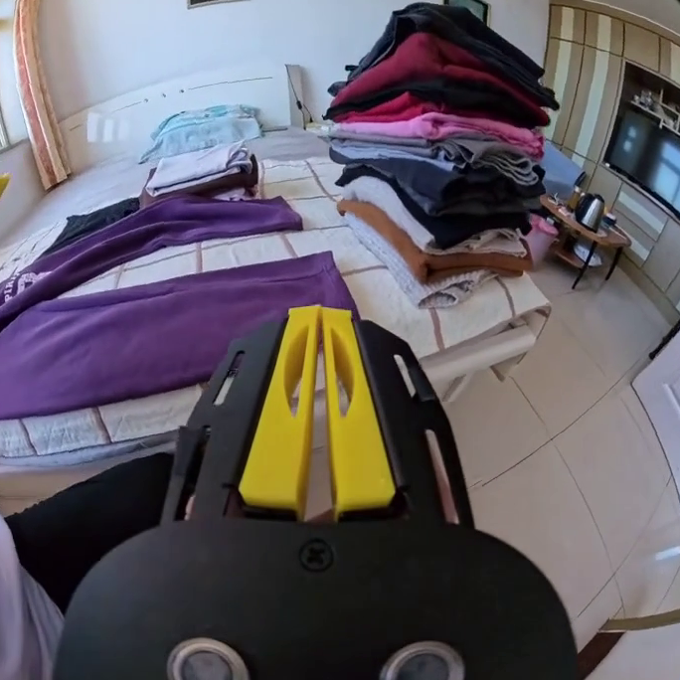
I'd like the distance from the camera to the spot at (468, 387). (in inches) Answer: Its depth is about 41.1 inches.
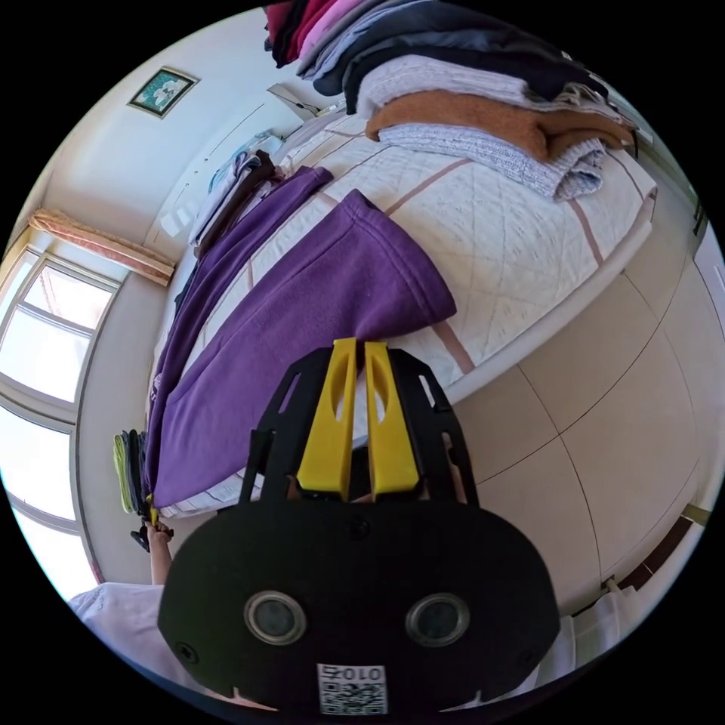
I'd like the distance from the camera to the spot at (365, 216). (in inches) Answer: Its depth is about 6.8 inches.
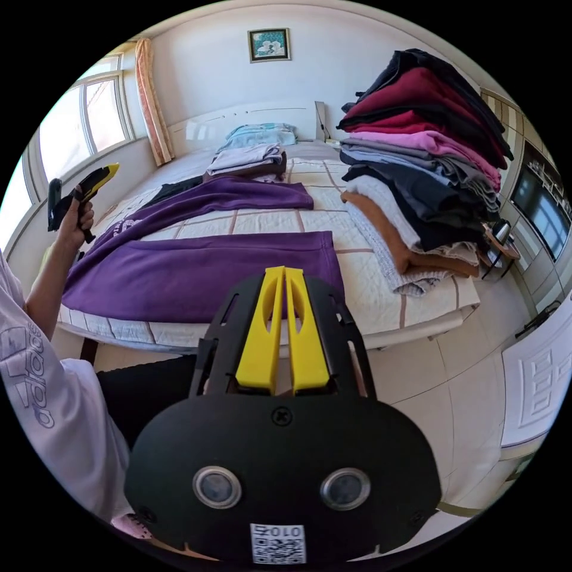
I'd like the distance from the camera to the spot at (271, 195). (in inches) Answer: Its depth is about 18.5 inches.
